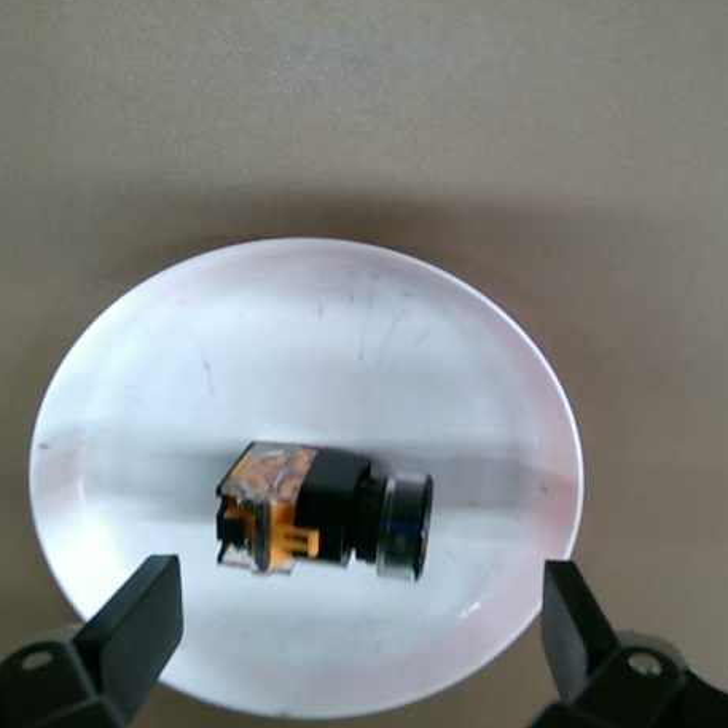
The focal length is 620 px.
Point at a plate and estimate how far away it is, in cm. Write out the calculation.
Pixel: (349, 346)
Opposite edges: (31, 478), (582, 478)
Size in the image = 582 - 31 = 551 px
Actual size: about 18.4 cm
Depth = focal length * actual size / size in the image = 620 * 18.4 / 551 = 20.7 cm
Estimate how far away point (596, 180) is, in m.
0.200
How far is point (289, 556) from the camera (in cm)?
19.4
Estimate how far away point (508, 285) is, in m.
0.209
